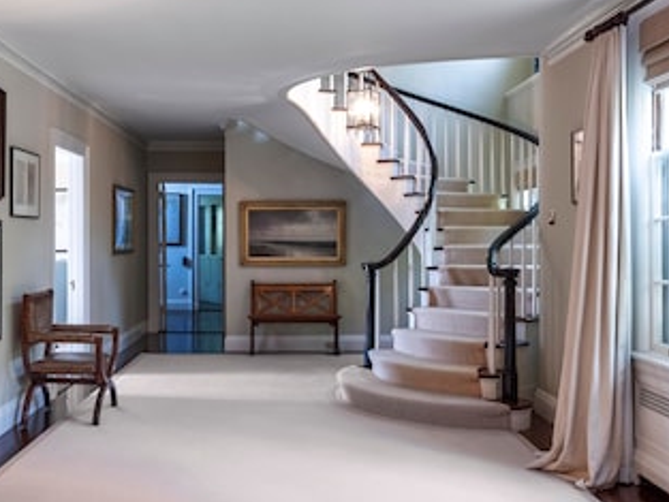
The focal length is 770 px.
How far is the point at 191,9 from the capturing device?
13.4 ft

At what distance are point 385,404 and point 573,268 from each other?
189 centimetres

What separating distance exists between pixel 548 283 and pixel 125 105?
425 centimetres

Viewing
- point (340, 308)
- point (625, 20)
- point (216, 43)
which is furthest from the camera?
point (340, 308)

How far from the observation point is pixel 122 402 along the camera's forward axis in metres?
5.97

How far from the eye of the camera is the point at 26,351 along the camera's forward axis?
531 centimetres

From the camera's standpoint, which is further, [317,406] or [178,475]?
[317,406]

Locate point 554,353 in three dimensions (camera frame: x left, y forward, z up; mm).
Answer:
(-1446, 5316, -667)

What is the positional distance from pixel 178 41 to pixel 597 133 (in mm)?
2571

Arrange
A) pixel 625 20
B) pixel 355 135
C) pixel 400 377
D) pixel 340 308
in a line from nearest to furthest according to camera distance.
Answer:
1. pixel 625 20
2. pixel 400 377
3. pixel 355 135
4. pixel 340 308

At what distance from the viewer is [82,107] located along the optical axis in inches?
268

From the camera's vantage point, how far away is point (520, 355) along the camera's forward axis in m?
5.84

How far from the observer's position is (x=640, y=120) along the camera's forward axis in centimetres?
404

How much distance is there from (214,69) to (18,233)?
6.07ft

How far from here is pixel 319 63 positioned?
547cm

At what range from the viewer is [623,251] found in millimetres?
3990

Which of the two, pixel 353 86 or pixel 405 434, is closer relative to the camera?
pixel 405 434

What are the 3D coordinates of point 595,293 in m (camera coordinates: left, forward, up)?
(-1.32, 4.09, -0.21)

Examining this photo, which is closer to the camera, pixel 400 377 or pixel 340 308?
pixel 400 377

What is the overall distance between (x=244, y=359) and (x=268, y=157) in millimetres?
2396

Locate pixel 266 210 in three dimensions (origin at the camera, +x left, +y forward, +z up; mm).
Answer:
(814, 9010, 484)

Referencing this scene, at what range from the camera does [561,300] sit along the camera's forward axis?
5161 millimetres

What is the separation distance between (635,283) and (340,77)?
3.96m
